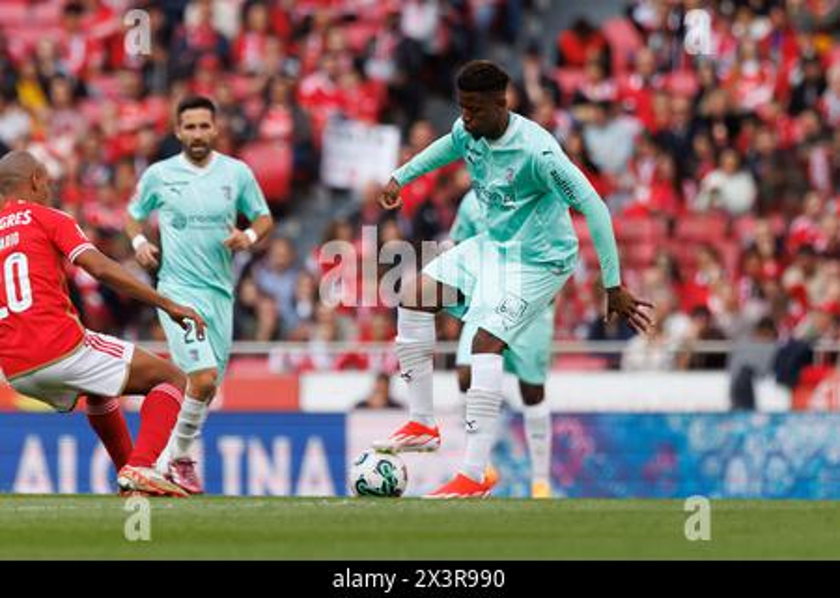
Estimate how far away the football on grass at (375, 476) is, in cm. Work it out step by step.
Endpoints: (349, 473), (408, 473)
True size ≈ 34.1 cm
Size in pixels = 408 - 349 = 59 px
Focal length ≈ 2270 px
Depth = focal length · true size / size in pixels = 2270 · 34.1 / 59 = 1312.0 cm
